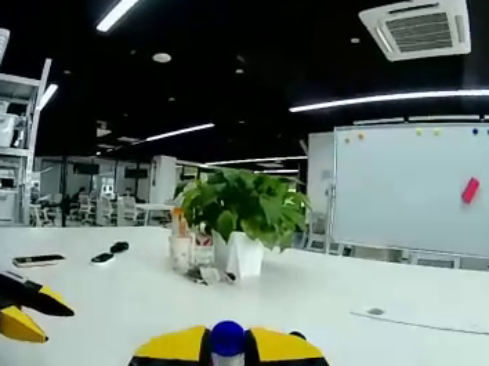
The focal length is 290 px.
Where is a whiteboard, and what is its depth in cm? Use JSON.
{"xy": [402, 174], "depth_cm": 115.9}
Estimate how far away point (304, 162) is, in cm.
539.5
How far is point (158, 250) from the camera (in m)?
1.128
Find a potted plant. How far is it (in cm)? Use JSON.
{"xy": [247, 209], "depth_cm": 72.2}
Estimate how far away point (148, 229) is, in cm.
178.4
